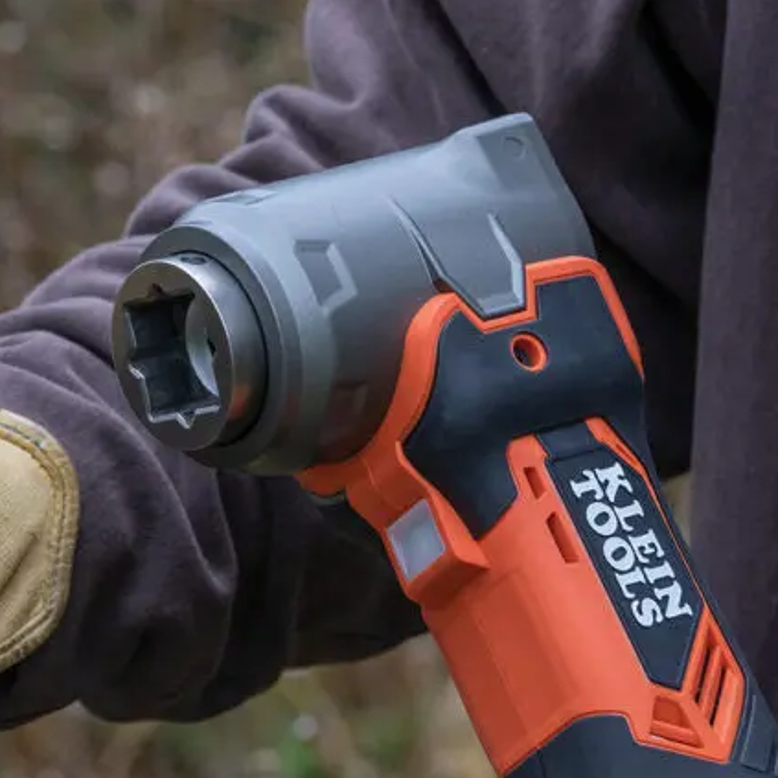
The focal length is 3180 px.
Query: How much extra depth does pixel <298, 653> have over the gray tool housing at <330, 291>? (Unit: centimeters) Digits only.
Result: 19.1
Query: How far into the scene is the orange power tool at <488, 497>, counting from the camera? (Unit: centimeters) Digits only.
Result: 85.0
Query: How far do you reckon the orange power tool at <488, 497> is from the gray tool housing at <330, 291>? (Unit: centimeters) Digits only.
Result: 6.9
Query: Estimate the true distance between pixel <341, 227> and pixel <298, 653>. (Unit: centimeters) Digits only.
Result: 21.8
Query: Does pixel <464, 317> fall at a range of less than 30 centimeters from the camera? (yes/no)
Result: No.
Query: How far is pixel <271, 510> from where the picture was taken? (Unit: centimeters) Digits only.
Result: 97.9
